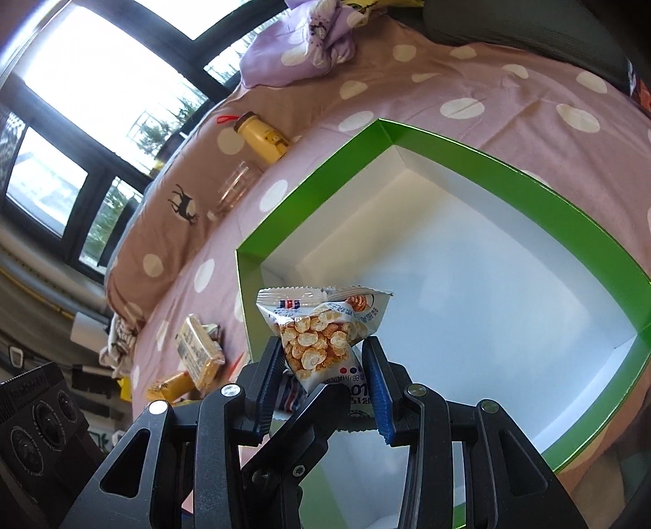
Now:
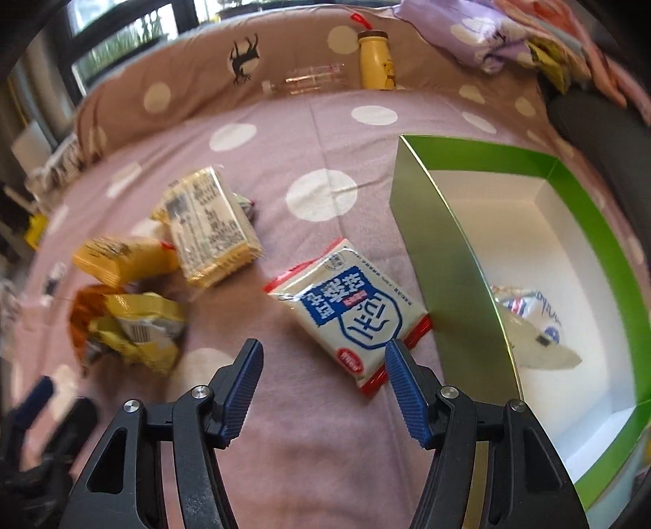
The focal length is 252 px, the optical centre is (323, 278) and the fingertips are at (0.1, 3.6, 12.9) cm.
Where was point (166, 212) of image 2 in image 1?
[179, 354]
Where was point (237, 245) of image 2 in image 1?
[207, 361]
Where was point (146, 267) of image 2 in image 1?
[178, 390]
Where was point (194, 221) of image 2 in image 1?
[189, 355]
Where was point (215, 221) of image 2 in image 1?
[196, 351]
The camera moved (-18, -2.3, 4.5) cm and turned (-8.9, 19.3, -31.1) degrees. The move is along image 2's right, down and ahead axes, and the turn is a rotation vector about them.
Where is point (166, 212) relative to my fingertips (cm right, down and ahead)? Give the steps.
Match in image 1: (179, 354)
Lens distortion: too large to triangulate
Estimated depth: about 17.5 cm
Right of the camera: about -13.2 cm
Down from the camera: about -5.6 cm
From the fingertips = (right, down, depth) - fingertips = (-13.2, -5.6, 17.5) - (0.1, 3.6, 12.9) = (-13.3, -9.2, 4.6) cm
Would the fingertips close on that exact spot? no
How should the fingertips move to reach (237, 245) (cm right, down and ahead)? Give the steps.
Match in image 1: (207, 361)
Lens distortion: too large to triangulate
Estimated depth: about 15.9 cm
Right of the camera: about -5.7 cm
Down from the camera: about -2.2 cm
From the fingertips = (right, down, depth) - fingertips = (-5.7, -2.2, 15.9) - (0.1, 3.6, 12.9) = (-5.8, -5.8, 3.0) cm
Would the fingertips close on that exact spot? no
